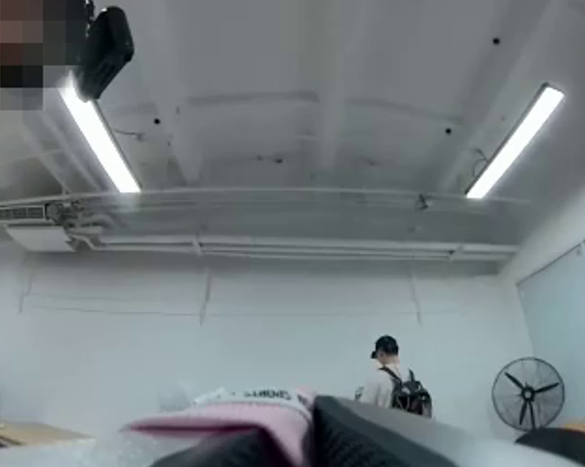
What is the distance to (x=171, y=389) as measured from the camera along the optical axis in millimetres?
2559

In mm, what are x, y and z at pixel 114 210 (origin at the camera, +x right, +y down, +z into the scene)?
(-2189, -312, 3219)

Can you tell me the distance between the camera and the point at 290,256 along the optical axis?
3.101 m

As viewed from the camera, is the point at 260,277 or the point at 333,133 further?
the point at 260,277

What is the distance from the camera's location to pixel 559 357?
2.176 metres

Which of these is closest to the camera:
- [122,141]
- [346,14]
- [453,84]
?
[346,14]

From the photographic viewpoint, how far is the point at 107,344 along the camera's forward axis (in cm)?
286.0

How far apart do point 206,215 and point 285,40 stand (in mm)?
2272

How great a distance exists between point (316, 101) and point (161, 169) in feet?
6.805

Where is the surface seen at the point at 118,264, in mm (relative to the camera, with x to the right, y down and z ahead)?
(-2303, 378, 3441)

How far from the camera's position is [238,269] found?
343.6cm

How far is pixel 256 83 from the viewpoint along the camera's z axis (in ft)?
8.410

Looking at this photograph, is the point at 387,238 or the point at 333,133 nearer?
the point at 333,133

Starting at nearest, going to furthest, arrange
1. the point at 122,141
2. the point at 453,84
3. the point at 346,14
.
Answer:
the point at 346,14 < the point at 453,84 < the point at 122,141

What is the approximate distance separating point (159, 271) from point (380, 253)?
2697 millimetres

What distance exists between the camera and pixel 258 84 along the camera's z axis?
2579 millimetres

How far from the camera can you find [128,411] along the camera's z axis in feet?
8.085

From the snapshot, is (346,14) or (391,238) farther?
(391,238)

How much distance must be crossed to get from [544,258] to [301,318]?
2.996 m

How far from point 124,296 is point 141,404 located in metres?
1.321

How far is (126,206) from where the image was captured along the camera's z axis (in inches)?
126.74

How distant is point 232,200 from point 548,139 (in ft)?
13.154

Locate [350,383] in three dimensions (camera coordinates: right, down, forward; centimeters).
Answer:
(60.5, 159.7, 271.8)
